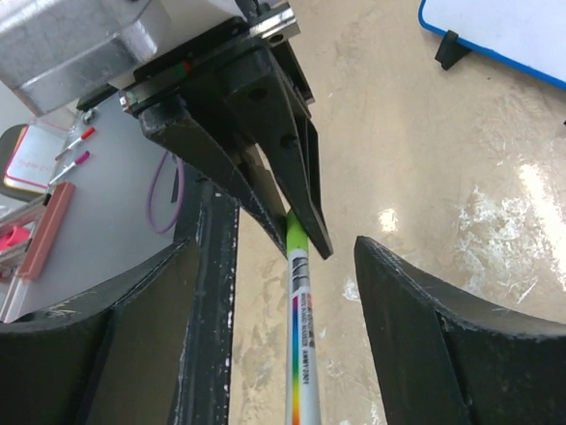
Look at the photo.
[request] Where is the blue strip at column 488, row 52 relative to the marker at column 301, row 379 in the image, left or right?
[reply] Right.
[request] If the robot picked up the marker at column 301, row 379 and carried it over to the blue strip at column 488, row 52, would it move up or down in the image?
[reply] Up.
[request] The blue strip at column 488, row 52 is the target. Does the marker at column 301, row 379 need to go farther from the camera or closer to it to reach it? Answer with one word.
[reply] Farther.
